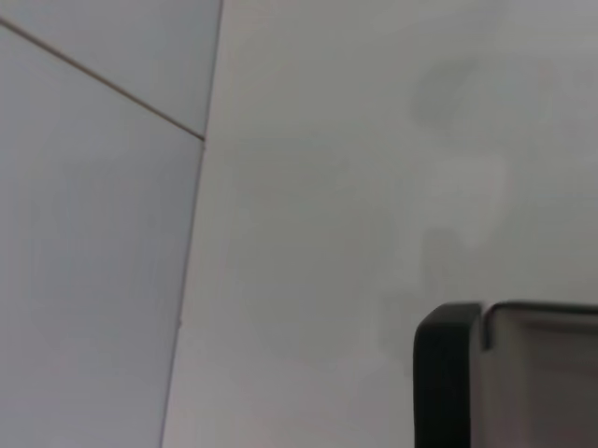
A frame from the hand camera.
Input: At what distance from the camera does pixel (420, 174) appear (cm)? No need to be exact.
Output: Looks like 34 cm.
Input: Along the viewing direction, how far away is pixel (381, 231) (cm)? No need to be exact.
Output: Approximately 34 cm.
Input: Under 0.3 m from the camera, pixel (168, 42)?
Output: Nope.
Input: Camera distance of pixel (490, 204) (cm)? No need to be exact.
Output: Pixel (490, 204) sits about 31 cm away.
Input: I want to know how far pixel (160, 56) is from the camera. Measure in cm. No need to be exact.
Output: Estimated at 41 cm.
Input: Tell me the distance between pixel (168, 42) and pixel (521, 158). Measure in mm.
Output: Approximately 257 mm.
